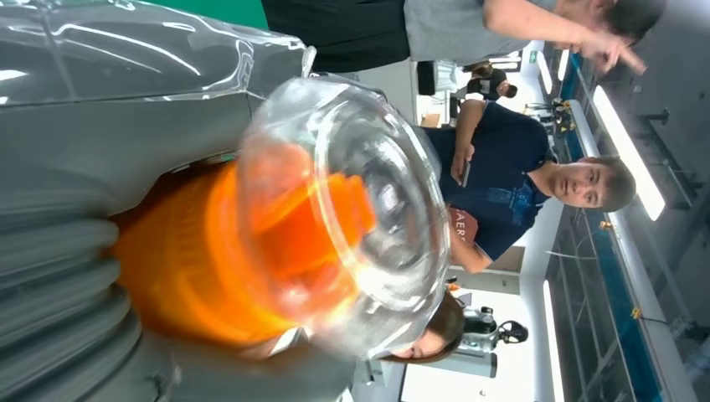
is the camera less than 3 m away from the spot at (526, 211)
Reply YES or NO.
YES
